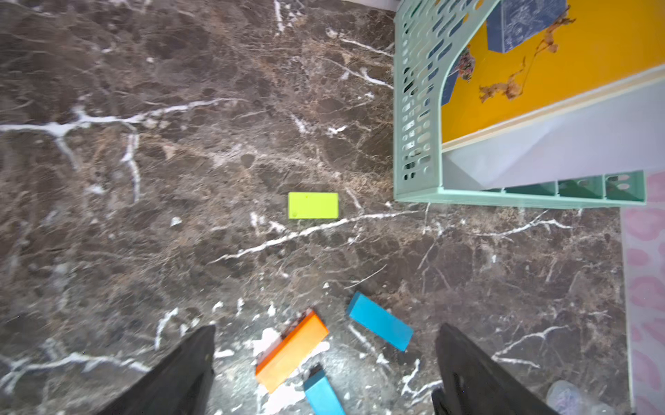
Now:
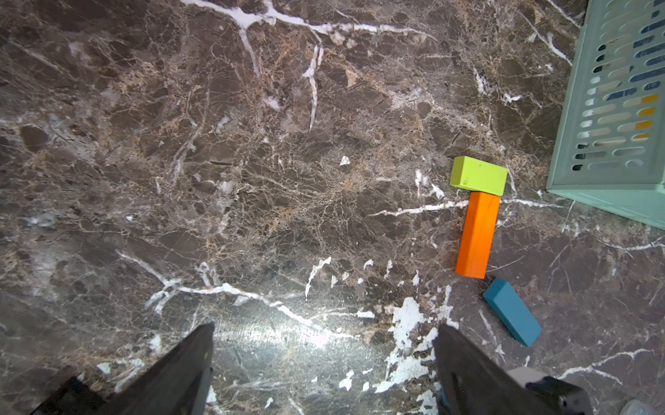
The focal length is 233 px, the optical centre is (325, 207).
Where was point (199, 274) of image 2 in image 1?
[46, 350]
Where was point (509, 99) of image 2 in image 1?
[334, 131]
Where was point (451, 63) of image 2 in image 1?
[266, 116]
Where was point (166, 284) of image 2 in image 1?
[15, 365]
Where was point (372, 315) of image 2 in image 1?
[231, 353]
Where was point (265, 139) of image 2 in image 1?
[94, 220]
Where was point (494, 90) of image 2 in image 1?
[316, 127]
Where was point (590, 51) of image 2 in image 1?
[400, 74]
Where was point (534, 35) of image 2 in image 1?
[347, 73]
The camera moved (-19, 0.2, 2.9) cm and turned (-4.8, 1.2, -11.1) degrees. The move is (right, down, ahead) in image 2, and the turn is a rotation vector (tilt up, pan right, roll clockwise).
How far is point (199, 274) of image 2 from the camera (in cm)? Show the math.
In image 1: (46, 350)
Lens distortion: small, but non-square pixels can throw off triangulation
Estimated depth ≈ 20.3 cm
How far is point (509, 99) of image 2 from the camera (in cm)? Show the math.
In image 1: (334, 131)
Lens distortion: small
Without the rotation = (334, 131) rotated by (4.8, -1.2, 11.1) degrees = (346, 112)
Parallax in x = 346 − 509 = -163 px
Pixels from centre = 346 − 325 = 21 px
Depth = (focal length × move right − pixels from centre × move ahead) / parallax = (233 × (-19) − 21 × 2.9) / (-163) = (-4427 − 60.9) / (-163) = -4487.9 / (-163) = 27.5 cm
